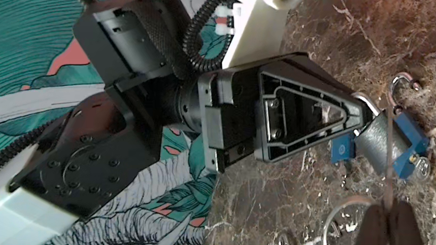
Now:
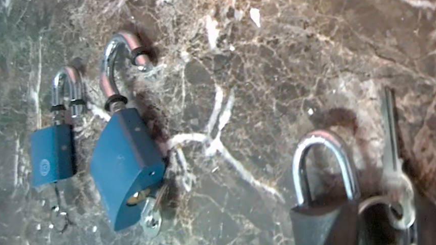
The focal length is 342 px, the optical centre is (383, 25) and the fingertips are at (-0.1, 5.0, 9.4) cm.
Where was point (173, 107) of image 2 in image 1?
[434, 113]
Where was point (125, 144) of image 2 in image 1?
[410, 127]
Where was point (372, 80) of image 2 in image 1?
out of view
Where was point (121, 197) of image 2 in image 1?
[406, 156]
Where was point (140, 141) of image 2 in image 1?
[416, 128]
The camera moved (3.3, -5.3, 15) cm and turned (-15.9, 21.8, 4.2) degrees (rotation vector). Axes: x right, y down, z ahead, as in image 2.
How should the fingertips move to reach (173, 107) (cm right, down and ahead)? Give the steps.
Same point in image 1: (434, 113)
Lens distortion: small
With the camera's turn undone = (434, 113) rotated by (15.9, -21.8, -4.2) degrees = (305, 17)
Shift in x = 305 - 173 = 132 px
Pixels from centre = 305 - 383 = -78 px
Depth = (focal length · move right - pixels from centre · move ahead) / shift = (342 · 3.3 - (-78) · 15) / 132 = (1128.6 - (-1170)) / 132 = 2298.6 / 132 = 17.4 cm
Right of the camera ≈ -10.7 cm
Down from the camera ≈ 3.9 cm
Offset = (right, down, depth) - fingertips = (-10.7, 3.9, 17.4) - (-0.1, 5.0, 9.4) = (-10.6, -1.1, 8.0) cm
If I closed now, would that point be between the fingertips? no
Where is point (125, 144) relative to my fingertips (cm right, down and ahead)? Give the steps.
Same point in image 1: (410, 127)
Lens distortion: small
With the camera's turn undone = (410, 127) rotated by (15.9, -21.8, -4.2) degrees = (282, 33)
Shift in x = 282 - 125 = 157 px
Pixels from centre = 282 - 383 = -101 px
Depth = (focal length · move right - pixels from centre · move ahead) / shift = (342 · 3.3 - (-101) · 15) / 157 = (1128.6 - (-1515)) / 157 = 2643.6 / 157 = 16.8 cm
Right of the camera ≈ -12.7 cm
Down from the camera ≈ 5.5 cm
Offset = (right, down, depth) - fingertips = (-12.7, 5.5, 16.8) - (-0.1, 5.0, 9.4) = (-12.6, 0.5, 7.4) cm
If I closed now, would that point be between the fingertips? no
